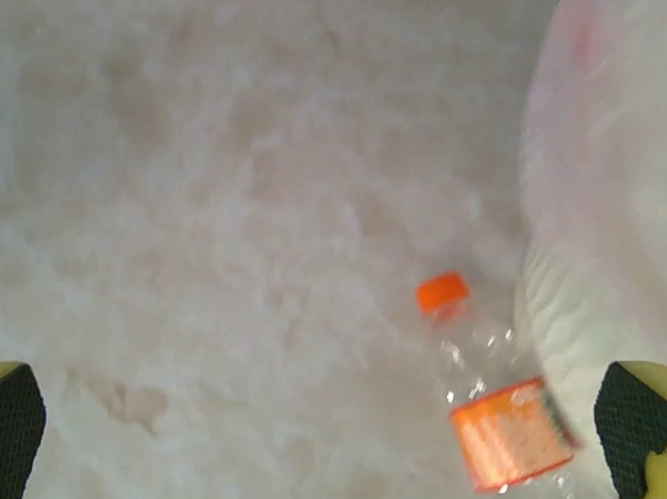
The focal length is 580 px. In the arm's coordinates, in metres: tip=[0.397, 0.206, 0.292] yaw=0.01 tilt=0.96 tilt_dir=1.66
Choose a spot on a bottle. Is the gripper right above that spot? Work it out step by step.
Bottle: at (516, 441)
Spot straight below the gripper: (376, 462)
Gap right in the image ≈ 0.070 m
Gap up in the image ≈ 0.006 m
Image right, in the arm's axes = (cos(yaw), sin(yaw)) = (cos(0.01), sin(0.01)) = (1.000, 0.010)
Image up, in the arm's axes = (-sin(yaw), cos(yaw)) = (-0.010, 1.000)
Move = gap right * image right + gap up * image up = 0.070 * (1.000, 0.010) + 0.006 * (-0.010, 1.000) = (0.070, 0.007) m
New position = tip + move = (0.397, 0.206) + (0.070, 0.007) = (0.467, 0.213) m
Distance to move = sqrt(0.070^2 + 0.007^2) = 0.070 m
Lined up (within 0.02 m)? 0.070 >= 0.02, so no
